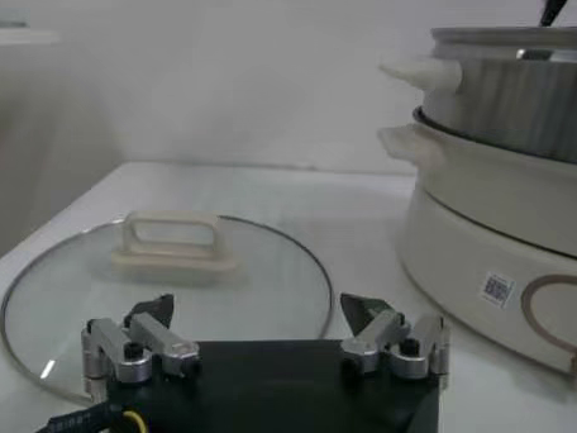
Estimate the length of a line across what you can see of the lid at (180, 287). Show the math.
Actual span ≈ 28.4 cm
Edges: (3, 336), (310, 252)
Apparent span = √((310 − 3)² + (336 − 252)²) = 318 px
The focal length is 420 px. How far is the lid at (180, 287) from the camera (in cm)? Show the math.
Distance from the camera = focal length × actual span / apparent span = 420 × 28.4 / 318 = 37.5 cm
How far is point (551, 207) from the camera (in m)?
0.257
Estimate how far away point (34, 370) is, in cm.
27.9
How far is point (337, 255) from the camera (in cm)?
43.8
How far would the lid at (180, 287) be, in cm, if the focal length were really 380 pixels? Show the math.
Distance from the camera = focal length × actual span / apparent span = 380 × 28.4 / 318 = 33.9 cm
